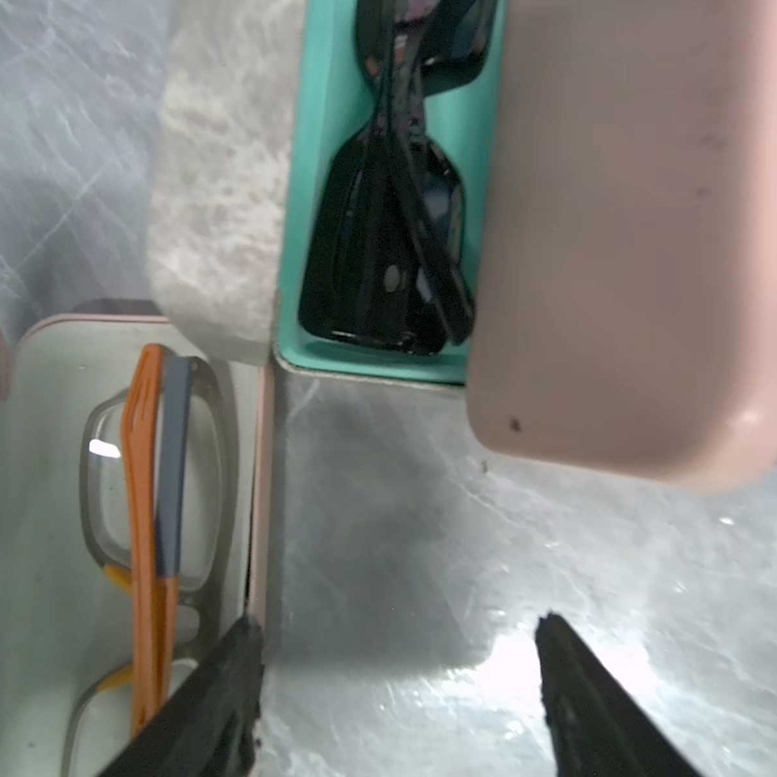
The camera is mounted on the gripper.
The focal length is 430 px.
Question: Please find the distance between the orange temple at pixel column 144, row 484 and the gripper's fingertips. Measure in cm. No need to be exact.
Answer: 8 cm

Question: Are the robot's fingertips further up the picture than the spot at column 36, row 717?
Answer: yes

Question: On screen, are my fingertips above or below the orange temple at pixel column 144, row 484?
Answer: below

